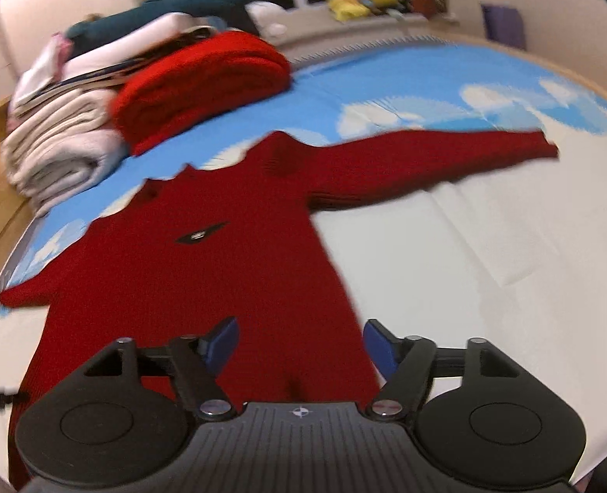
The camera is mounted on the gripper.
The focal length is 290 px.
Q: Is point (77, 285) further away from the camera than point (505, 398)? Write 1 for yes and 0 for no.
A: 1
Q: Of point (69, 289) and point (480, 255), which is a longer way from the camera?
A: point (69, 289)
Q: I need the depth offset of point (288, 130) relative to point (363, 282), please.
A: roughly 31.1 cm
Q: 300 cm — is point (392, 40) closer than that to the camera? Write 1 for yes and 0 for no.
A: 1
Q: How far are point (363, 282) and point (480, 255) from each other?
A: roughly 12.3 cm
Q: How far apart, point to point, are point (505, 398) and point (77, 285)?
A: roughly 56.2 cm
